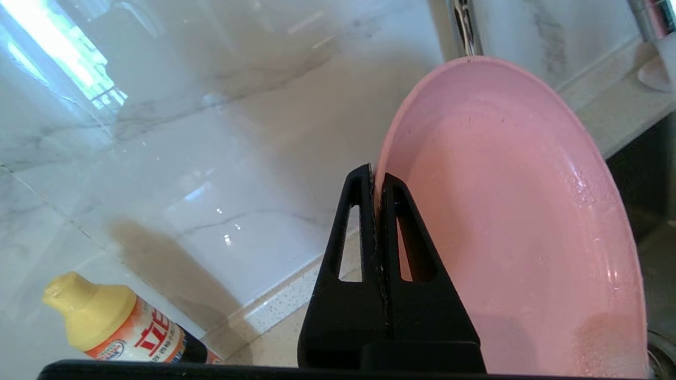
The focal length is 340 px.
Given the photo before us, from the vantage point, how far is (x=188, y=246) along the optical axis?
398 millimetres

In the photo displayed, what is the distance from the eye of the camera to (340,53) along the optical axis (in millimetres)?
376

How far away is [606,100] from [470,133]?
44.6 cm

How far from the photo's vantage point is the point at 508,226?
7.80 inches

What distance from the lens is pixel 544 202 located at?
0.688 ft

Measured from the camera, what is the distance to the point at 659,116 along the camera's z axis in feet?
1.460

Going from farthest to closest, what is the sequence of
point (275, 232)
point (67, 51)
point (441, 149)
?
point (275, 232)
point (67, 51)
point (441, 149)

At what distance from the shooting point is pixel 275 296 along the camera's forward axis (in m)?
0.456

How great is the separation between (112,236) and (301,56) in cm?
27.6

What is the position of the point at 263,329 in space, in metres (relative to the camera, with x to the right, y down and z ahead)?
(-0.100, 0.178, 0.460)

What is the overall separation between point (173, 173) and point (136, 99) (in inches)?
3.14

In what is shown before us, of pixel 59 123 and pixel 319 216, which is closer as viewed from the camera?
pixel 59 123

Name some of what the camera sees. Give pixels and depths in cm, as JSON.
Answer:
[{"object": "plate", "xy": [517, 221], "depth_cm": 20.1}, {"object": "yellow cap", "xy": [110, 327], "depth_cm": 25.7}]

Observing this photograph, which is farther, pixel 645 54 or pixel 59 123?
pixel 645 54

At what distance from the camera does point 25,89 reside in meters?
0.299

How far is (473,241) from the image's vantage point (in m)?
0.185

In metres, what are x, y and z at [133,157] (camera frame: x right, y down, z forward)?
(-0.204, -0.039, 0.345)

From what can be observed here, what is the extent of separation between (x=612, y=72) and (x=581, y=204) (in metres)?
0.443
